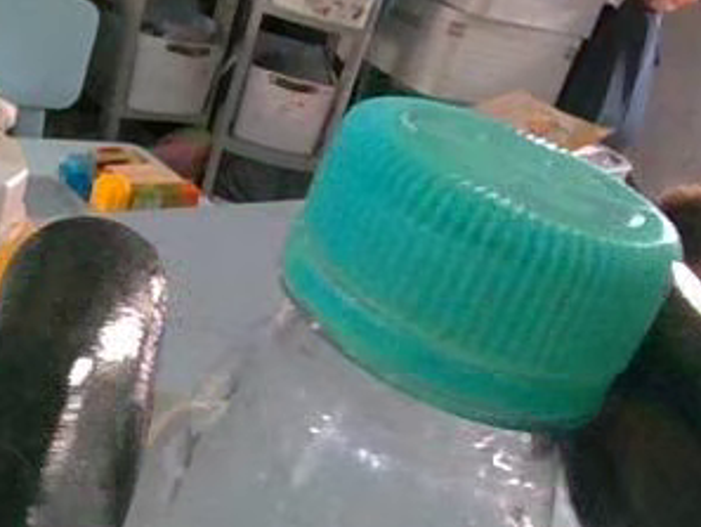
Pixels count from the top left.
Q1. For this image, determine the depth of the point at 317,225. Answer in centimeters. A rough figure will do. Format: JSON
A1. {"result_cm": 8}

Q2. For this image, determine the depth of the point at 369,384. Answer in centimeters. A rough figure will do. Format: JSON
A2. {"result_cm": 8}

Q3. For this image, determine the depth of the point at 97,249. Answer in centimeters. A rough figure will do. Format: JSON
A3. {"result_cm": 9}

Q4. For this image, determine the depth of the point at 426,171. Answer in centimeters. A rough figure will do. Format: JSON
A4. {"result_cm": 7}

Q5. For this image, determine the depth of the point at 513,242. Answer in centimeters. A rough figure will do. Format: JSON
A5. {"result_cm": 7}

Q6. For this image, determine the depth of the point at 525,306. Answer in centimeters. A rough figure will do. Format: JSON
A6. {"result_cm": 7}

